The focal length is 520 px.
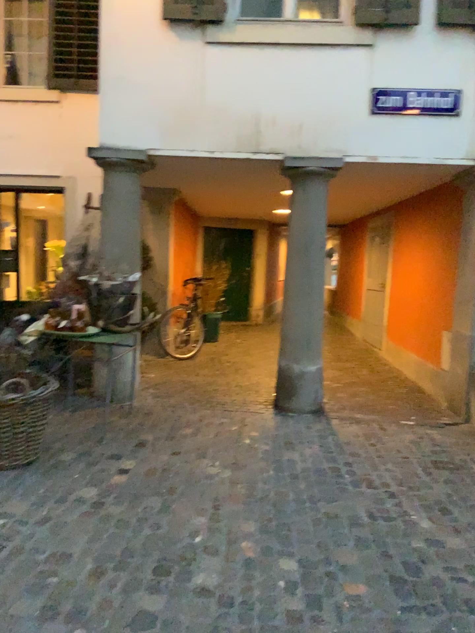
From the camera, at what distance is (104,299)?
382 centimetres

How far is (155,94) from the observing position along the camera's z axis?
4.50 meters

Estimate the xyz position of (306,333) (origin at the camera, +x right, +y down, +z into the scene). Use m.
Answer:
(0.63, 0.22, 4.73)

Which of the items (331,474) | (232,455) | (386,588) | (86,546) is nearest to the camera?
(386,588)

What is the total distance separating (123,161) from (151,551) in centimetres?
342

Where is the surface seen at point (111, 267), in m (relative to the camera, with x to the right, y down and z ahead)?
(-1.10, -0.38, 4.62)

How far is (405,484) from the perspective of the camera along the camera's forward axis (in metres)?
3.28

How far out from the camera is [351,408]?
493 cm

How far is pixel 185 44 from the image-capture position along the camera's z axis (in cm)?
446

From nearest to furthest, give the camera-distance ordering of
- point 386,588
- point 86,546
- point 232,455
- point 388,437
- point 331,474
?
point 386,588
point 86,546
point 331,474
point 232,455
point 388,437

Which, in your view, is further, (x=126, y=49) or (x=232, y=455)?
(x=126, y=49)

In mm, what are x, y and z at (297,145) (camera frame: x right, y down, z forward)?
(518, -1405, 4500)

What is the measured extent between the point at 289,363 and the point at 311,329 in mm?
376

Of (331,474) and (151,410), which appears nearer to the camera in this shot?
(331,474)

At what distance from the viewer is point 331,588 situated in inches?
85.7

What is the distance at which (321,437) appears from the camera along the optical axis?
403cm

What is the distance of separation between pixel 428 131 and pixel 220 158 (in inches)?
70.1

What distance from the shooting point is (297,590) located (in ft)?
7.02

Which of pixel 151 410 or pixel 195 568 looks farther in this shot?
pixel 151 410

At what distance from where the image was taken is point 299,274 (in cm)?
462

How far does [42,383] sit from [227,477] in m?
1.27

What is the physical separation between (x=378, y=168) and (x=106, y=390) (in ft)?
10.2

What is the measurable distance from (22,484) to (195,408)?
6.47ft
